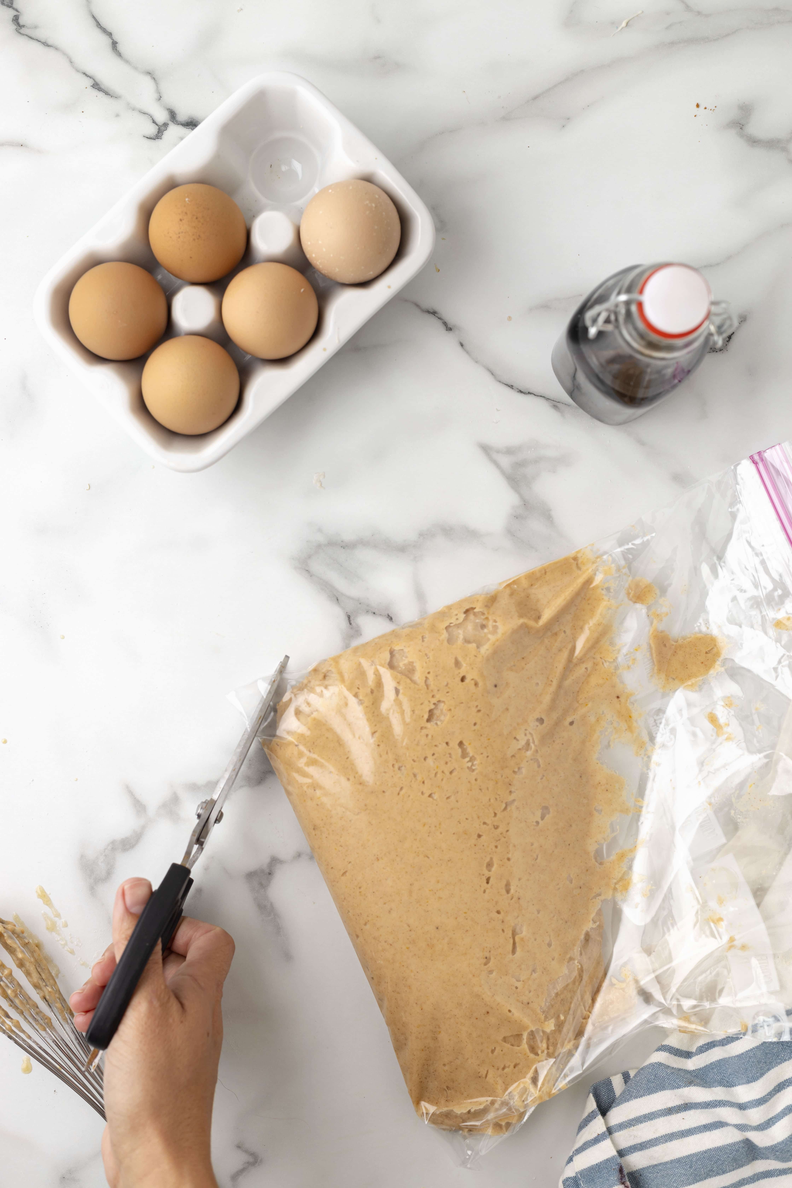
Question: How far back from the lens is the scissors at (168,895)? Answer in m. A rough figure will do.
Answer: Maybe 0.41m.

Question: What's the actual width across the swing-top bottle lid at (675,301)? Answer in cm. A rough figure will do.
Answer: It's about 3cm across.

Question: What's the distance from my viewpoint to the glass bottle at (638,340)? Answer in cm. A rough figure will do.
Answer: The glass bottle at (638,340) sits about 38cm away.

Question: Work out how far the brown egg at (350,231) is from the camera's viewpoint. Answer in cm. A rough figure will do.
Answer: 41cm or so.

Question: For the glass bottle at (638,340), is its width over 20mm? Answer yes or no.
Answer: Yes

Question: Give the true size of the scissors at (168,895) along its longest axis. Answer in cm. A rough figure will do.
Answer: Around 19cm, longest side.

